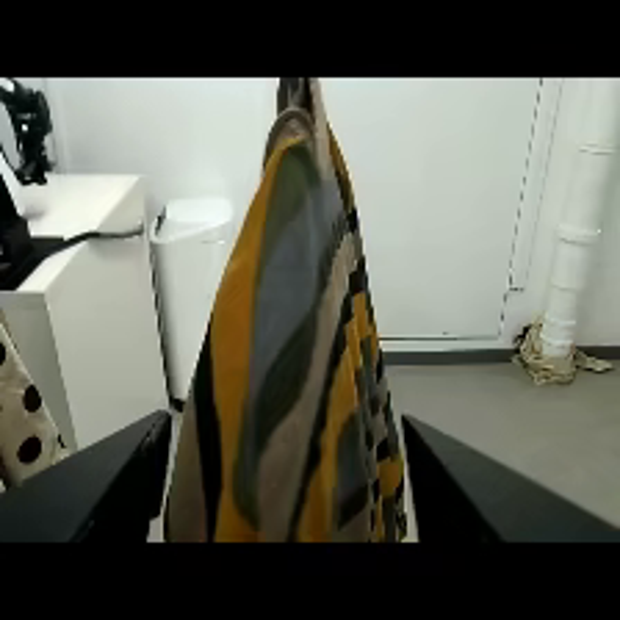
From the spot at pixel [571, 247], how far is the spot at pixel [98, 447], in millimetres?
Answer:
3223 millimetres
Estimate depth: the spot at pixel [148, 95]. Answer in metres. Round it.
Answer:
2.58 metres
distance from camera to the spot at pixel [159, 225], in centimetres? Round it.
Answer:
269 centimetres
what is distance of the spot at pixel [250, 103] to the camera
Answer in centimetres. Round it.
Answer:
261 centimetres
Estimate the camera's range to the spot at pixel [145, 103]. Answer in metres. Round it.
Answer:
2.60 metres
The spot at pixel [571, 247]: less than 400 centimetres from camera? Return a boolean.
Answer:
true
